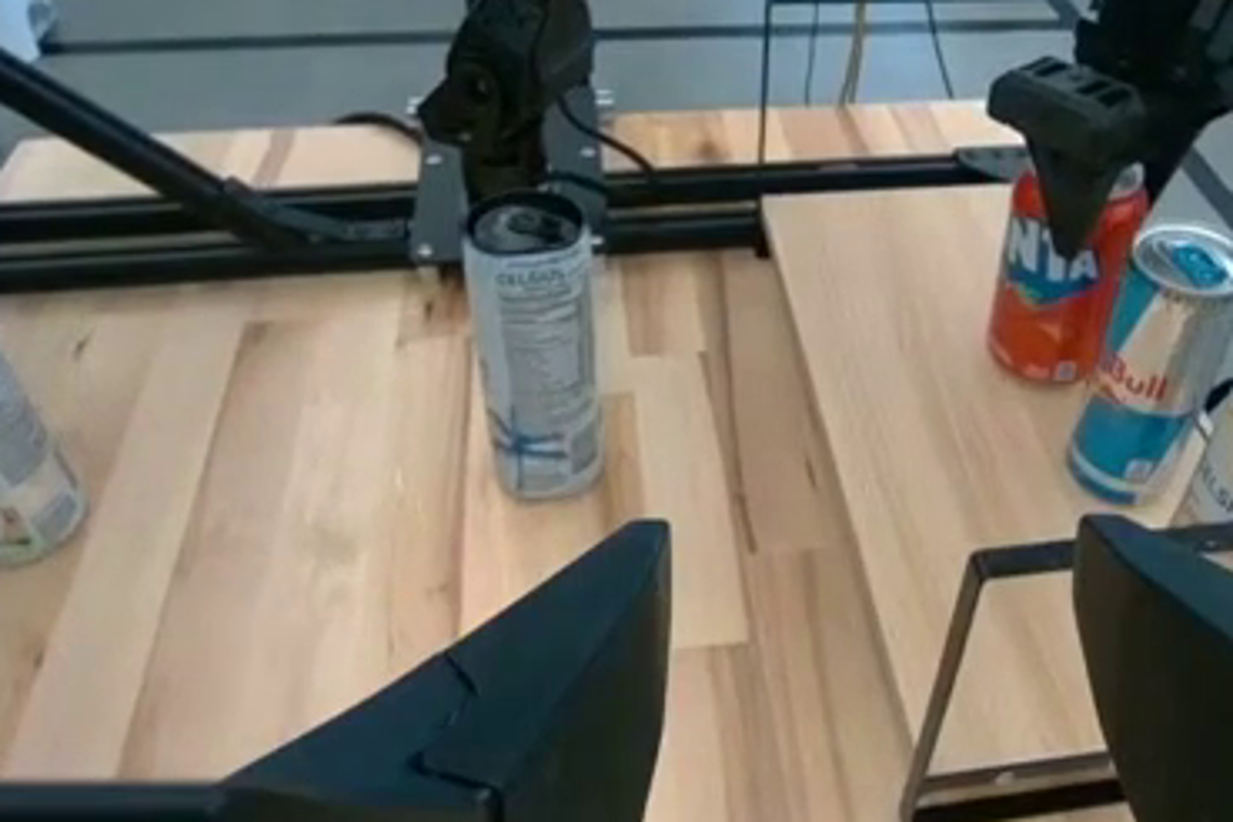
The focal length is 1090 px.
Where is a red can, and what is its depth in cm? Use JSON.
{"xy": [1054, 295], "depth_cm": 54.5}
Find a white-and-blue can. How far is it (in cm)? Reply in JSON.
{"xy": [1187, 279], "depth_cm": 44.7}
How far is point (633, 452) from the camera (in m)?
0.600
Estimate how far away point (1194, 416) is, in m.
0.494
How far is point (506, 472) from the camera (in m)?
0.558
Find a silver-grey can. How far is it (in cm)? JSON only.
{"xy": [529, 235], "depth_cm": 48.7}
